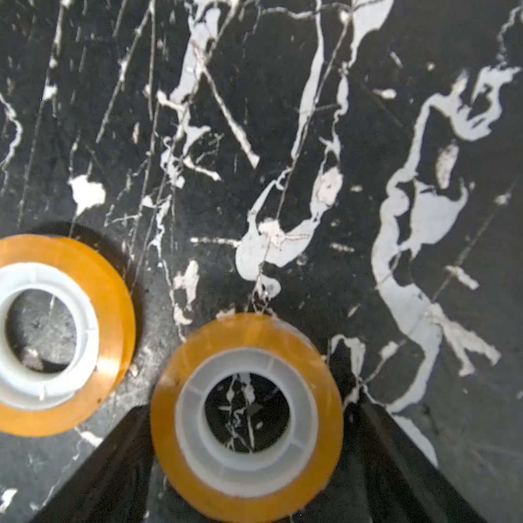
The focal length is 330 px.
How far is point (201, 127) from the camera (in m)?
0.097
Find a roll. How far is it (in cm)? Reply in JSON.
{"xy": [24, 403], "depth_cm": 9.5}
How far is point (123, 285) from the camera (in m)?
0.097
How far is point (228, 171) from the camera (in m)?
0.097
